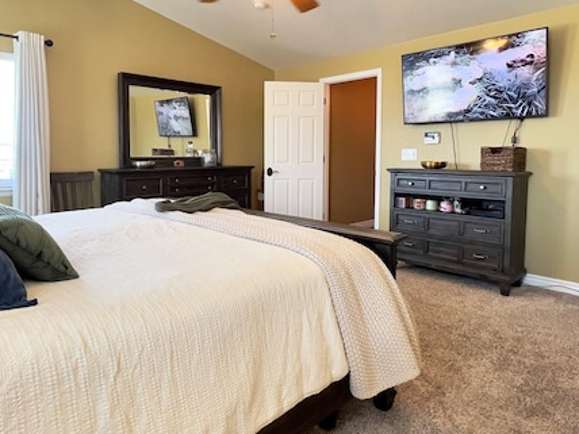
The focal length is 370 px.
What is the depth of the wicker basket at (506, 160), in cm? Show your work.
Edges: (480, 158), (526, 158)
Actual size ≈ 40.4 cm
Size in pixels = 526 − 480 = 46 px
Distance = focal length × actual size ÷ size in pixels = 370 × 40.4 ÷ 46 = 325.0 cm
